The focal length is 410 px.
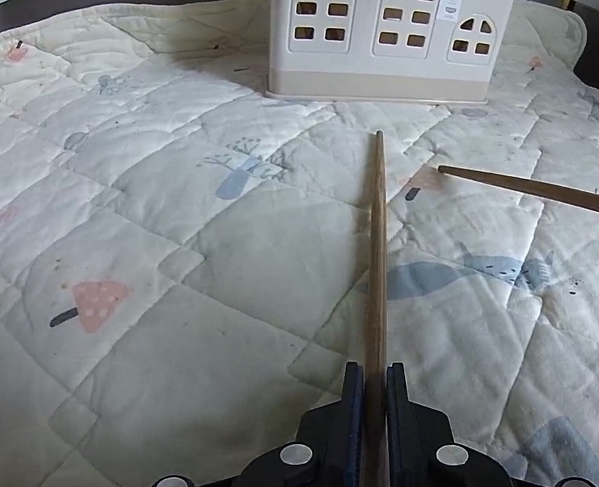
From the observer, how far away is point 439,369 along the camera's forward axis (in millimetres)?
133

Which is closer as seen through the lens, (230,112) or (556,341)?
(556,341)

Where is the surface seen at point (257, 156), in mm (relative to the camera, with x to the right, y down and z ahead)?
(-26, -51, 233)

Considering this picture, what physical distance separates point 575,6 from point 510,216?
447 millimetres

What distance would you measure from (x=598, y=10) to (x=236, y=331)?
0.66m

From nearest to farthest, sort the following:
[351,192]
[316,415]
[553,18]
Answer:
1. [316,415]
2. [351,192]
3. [553,18]

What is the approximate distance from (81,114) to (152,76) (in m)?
0.08

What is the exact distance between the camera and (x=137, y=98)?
0.997ft

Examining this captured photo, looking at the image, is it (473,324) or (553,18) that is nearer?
(473,324)

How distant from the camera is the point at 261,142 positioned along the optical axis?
0.24 meters

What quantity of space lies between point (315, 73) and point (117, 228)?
0.606 ft

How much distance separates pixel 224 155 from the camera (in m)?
0.23

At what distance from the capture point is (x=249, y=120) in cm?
26.7

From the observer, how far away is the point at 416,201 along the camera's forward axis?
0.669 feet

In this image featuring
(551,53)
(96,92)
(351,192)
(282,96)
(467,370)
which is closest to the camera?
(467,370)

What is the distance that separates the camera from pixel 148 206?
0.654ft

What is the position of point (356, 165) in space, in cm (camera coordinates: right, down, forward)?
(3.2, -4.5, 22.7)

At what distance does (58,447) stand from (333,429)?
100 mm

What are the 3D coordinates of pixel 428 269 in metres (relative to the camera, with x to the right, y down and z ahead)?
(0.056, 0.011, 0.168)

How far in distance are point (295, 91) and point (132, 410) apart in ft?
0.82

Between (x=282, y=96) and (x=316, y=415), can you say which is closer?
(x=316, y=415)

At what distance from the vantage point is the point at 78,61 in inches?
13.64

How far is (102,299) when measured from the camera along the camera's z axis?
0.16 metres
